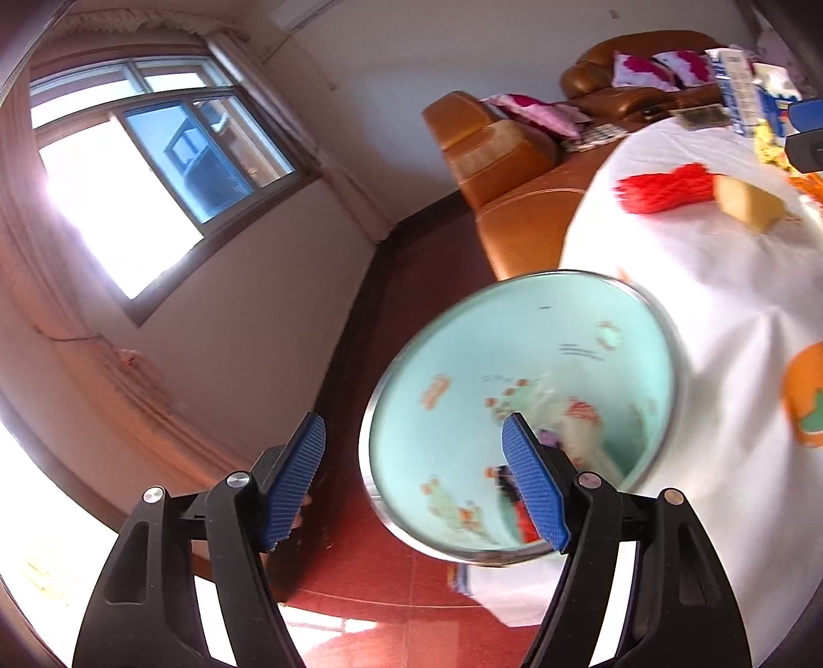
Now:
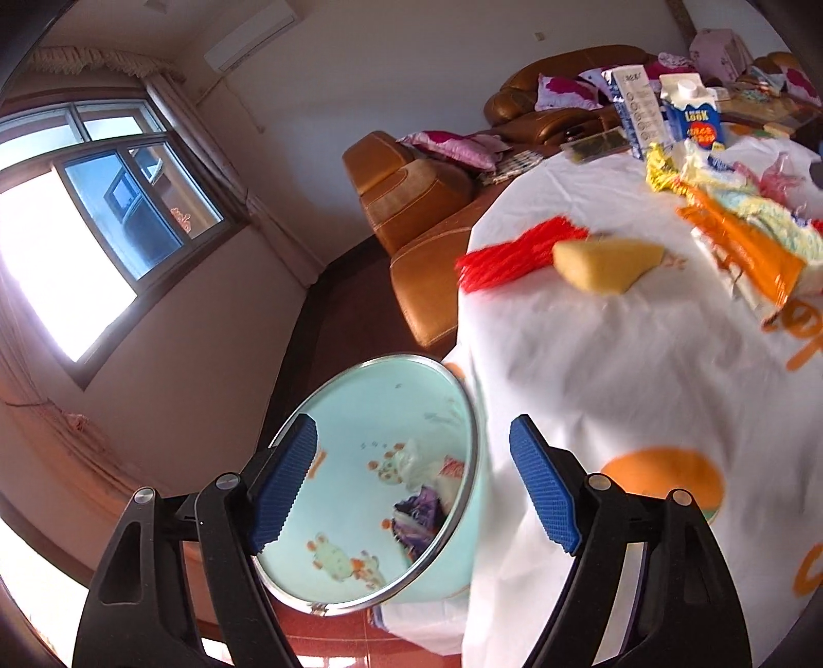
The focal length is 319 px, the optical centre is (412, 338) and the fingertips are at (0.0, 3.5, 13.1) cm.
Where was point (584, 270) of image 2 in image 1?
[745, 201]
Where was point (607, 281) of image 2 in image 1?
[757, 217]
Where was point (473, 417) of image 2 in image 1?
[663, 322]
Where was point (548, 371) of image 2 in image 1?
[734, 277]
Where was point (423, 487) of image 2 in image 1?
[541, 430]
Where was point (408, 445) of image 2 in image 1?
[546, 376]
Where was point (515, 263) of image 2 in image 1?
[671, 193]
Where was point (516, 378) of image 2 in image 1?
[707, 281]
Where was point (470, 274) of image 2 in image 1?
[634, 195]
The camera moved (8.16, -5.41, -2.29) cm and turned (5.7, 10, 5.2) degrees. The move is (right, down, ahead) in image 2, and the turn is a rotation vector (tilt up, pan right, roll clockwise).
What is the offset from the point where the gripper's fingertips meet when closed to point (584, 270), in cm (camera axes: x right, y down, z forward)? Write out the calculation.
Match in image 1: (745, 201)
Lens distortion: too large to triangulate
Depth by eye ≈ 16.4 cm
Right of the camera ≈ 10.1 cm
Down from the camera ≈ -4.0 cm
Offset = (right, down, depth) - fingertips = (10.1, -4.0, 16.4) - (0.0, 3.5, 13.1) = (10.1, -7.5, 3.3) cm
Would closing now pinch that exact spot? no
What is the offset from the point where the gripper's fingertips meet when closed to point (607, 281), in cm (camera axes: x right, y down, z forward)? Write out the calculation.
Match in image 1: (757, 217)
Lens distortion: too large to triangulate
Depth by eye ≈ 16.7 cm
Right of the camera ≈ 12.0 cm
Down from the camera ≈ -3.5 cm
Offset = (right, down, depth) - fingertips = (12.0, -3.5, 16.7) - (0.0, 3.5, 13.1) = (12.0, -7.0, 3.6) cm
Would closing now pinch that exact spot? no
